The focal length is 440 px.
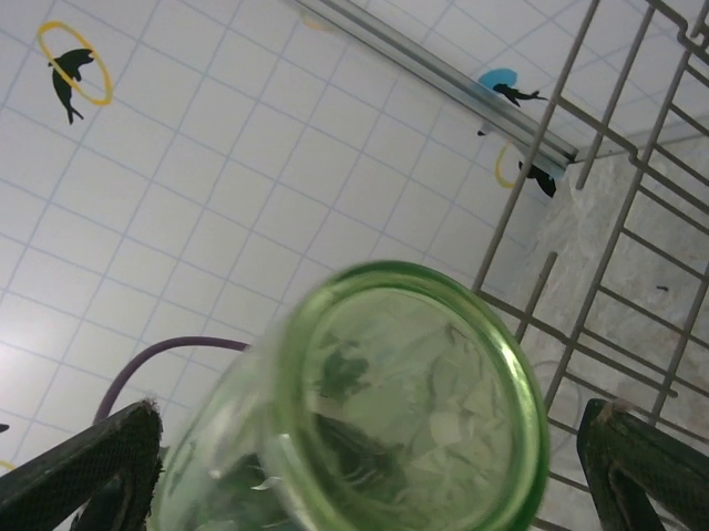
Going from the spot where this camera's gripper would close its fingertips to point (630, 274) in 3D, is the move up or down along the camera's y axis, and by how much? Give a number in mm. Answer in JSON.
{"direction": "up", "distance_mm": 26}

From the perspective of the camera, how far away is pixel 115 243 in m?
0.584

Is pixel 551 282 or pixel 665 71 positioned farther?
pixel 551 282

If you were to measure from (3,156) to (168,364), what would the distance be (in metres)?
0.341

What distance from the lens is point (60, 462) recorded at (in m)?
0.066

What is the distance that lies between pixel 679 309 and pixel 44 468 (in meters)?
0.462

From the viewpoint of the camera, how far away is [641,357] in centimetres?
39.5

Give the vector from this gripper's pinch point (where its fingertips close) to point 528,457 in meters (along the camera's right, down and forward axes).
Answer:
(0.034, 0.006, -0.004)

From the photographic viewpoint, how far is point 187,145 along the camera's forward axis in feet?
1.935

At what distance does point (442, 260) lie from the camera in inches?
26.84

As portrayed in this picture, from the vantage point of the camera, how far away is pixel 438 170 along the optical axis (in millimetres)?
667

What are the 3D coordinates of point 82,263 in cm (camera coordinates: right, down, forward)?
(-37.1, -0.3, 57.8)

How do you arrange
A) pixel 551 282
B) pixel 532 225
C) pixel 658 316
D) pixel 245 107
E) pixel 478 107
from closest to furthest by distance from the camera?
pixel 658 316
pixel 551 282
pixel 245 107
pixel 478 107
pixel 532 225

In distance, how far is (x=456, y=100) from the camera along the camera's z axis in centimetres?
64.4

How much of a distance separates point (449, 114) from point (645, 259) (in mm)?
351

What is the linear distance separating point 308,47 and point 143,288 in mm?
409

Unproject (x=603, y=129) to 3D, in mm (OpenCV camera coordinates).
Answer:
(146, -82, 257)

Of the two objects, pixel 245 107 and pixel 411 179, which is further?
pixel 411 179

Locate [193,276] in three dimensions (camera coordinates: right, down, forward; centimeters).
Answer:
(-23.3, 1.4, 60.8)

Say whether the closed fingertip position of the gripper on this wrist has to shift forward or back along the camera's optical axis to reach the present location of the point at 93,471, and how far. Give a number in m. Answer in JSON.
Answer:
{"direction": "back", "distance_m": 0.022}

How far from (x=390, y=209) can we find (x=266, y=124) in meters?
0.217

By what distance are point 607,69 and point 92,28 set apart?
63.1 centimetres

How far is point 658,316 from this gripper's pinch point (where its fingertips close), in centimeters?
40.9

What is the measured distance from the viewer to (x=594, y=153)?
0.259m

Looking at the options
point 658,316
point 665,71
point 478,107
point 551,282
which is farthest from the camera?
point 478,107

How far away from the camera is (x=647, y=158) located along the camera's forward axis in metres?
0.273

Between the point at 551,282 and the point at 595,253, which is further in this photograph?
the point at 551,282
